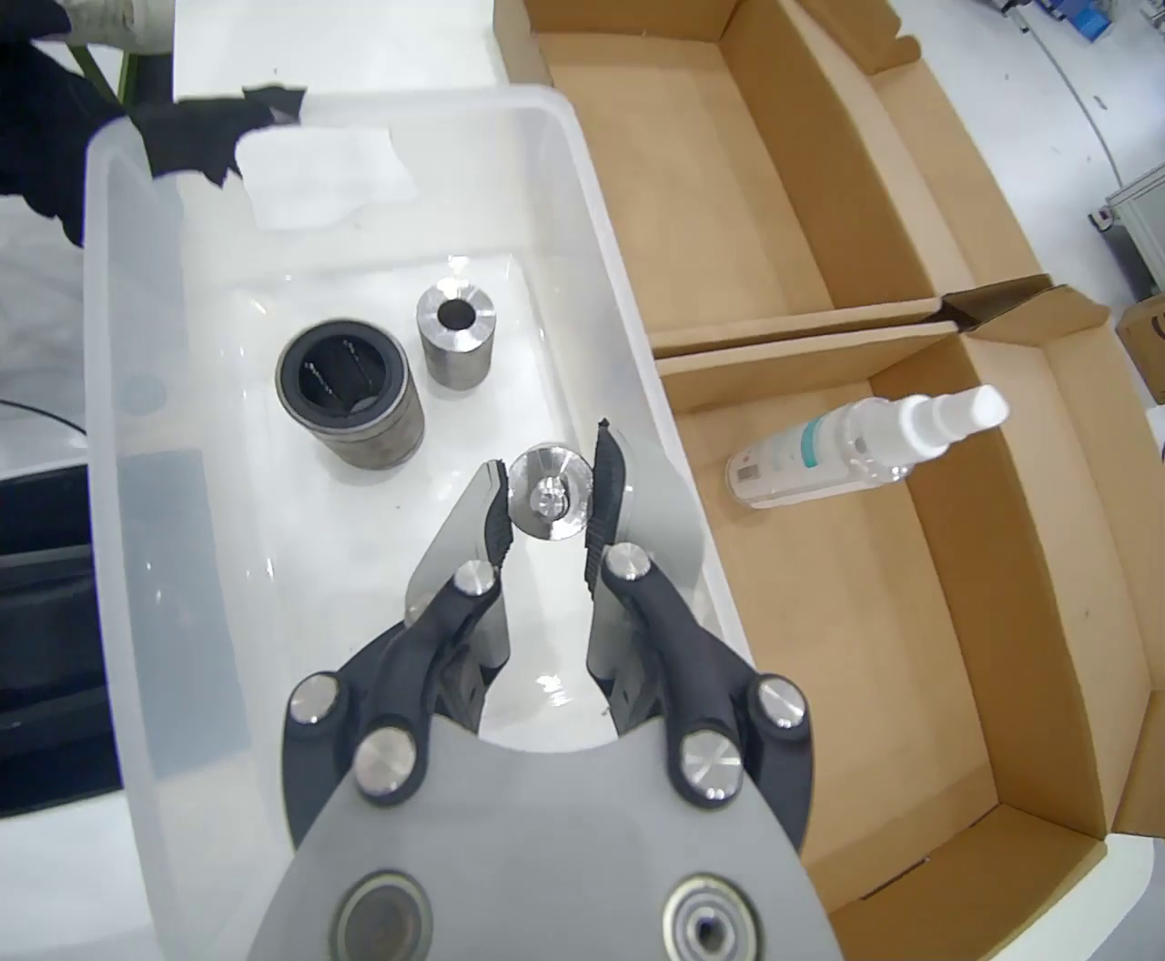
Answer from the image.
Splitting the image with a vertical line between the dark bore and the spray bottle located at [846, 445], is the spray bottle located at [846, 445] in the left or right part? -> Right
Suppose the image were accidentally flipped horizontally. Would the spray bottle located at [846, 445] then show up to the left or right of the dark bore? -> Left
